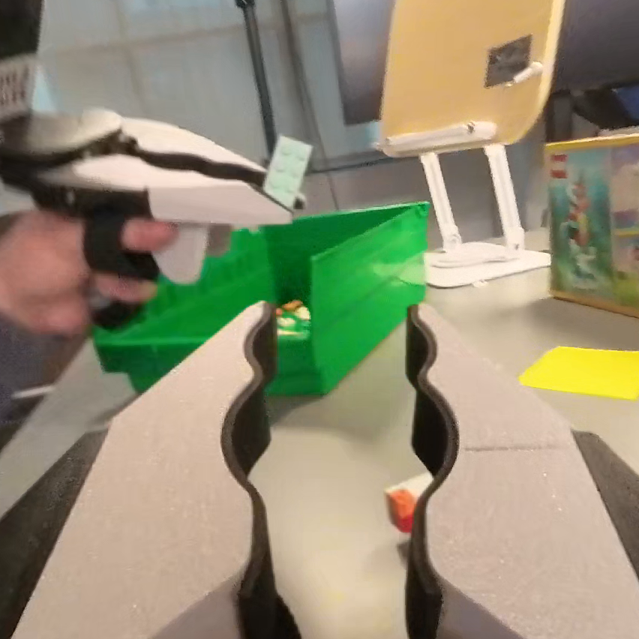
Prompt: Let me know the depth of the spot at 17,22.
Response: ~0.298 meters

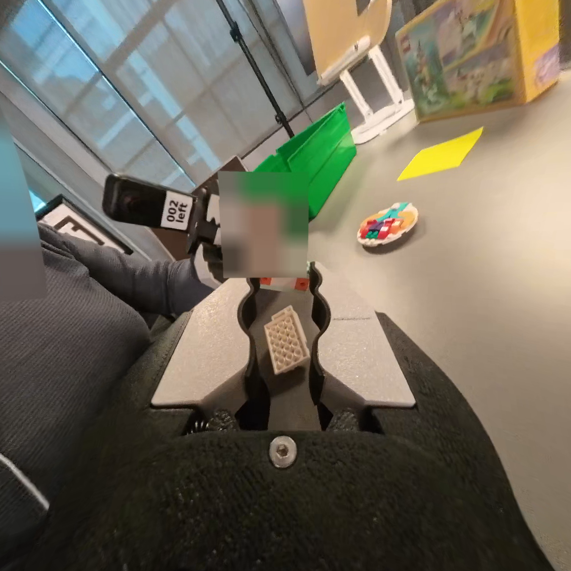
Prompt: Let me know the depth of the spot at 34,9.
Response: ~2.145 meters

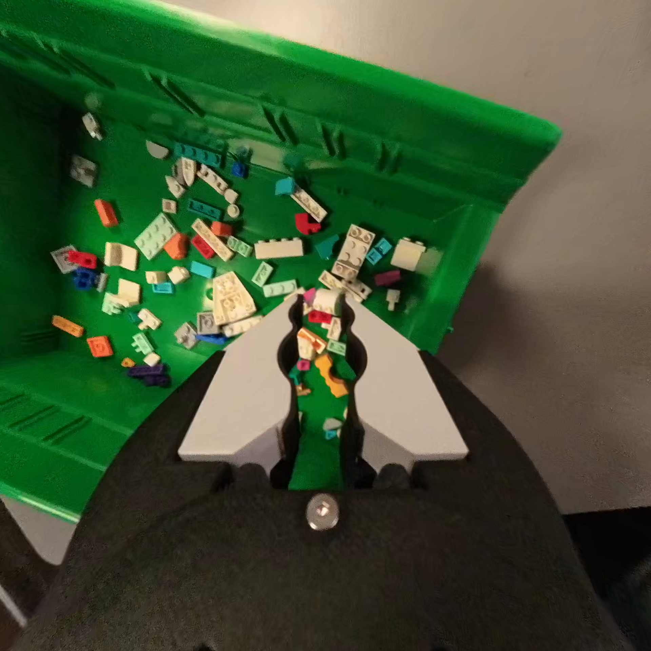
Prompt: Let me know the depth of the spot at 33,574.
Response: ~1.519 meters

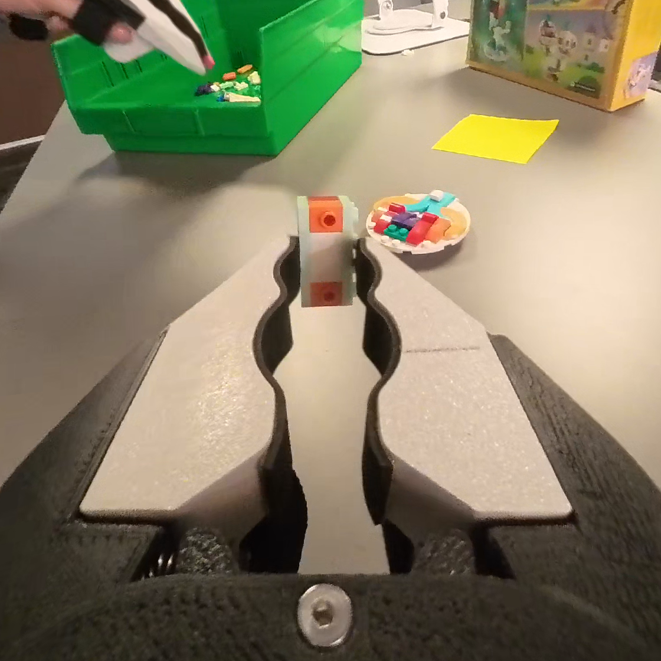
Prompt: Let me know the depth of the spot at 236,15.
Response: ~0.579 meters

